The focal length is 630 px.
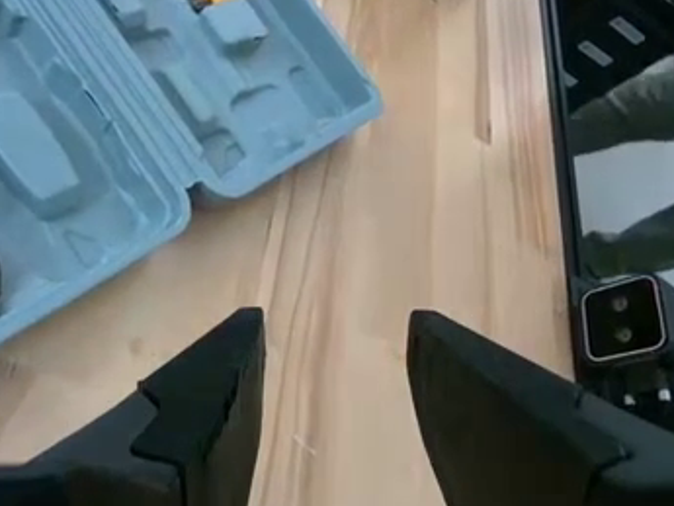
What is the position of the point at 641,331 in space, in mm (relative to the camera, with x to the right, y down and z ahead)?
(158, 40, 342)

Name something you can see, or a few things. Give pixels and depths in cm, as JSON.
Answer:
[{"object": "tool case", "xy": [32, 124], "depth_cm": 21.6}]

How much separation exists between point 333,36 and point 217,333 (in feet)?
0.831

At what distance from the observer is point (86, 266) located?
0.704ft

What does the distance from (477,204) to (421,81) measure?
0.273ft

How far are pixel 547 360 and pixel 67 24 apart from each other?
290mm

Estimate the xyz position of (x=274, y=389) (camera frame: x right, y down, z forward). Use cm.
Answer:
(-2.5, 5.4, 25.0)

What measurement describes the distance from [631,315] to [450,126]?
0.478ft

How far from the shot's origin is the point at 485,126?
408 mm

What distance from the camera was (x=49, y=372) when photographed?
0.667 ft

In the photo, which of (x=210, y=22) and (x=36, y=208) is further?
(x=210, y=22)

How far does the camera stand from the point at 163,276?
24.0cm

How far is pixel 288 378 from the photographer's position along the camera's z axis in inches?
10.08

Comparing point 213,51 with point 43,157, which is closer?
point 43,157

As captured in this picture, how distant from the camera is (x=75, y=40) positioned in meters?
0.229

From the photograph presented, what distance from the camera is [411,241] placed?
0.327 metres

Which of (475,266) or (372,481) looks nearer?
(372,481)

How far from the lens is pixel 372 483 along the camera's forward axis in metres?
0.261
